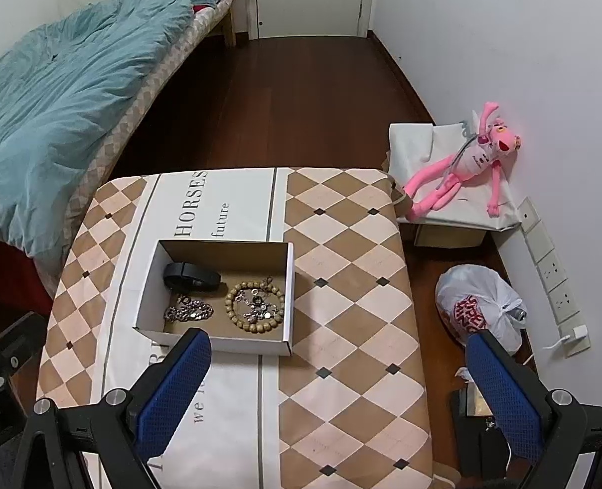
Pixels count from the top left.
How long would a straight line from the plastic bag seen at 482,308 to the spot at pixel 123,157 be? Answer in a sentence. It's about 155.6 cm.
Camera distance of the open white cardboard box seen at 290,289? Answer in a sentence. I'd estimate 32.9 cm.
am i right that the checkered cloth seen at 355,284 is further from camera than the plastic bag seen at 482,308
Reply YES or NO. NO.
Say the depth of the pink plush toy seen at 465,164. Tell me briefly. Estimated at 78.9 cm.
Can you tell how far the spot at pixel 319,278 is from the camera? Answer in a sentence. The camera is 41.4 cm from the spot at pixel 319,278.
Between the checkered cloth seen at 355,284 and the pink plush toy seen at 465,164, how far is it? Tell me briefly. About 62.7 cm.
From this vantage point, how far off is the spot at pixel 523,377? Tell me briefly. About 6.7 cm from the camera.
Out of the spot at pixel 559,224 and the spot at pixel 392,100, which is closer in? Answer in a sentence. It's the spot at pixel 559,224.
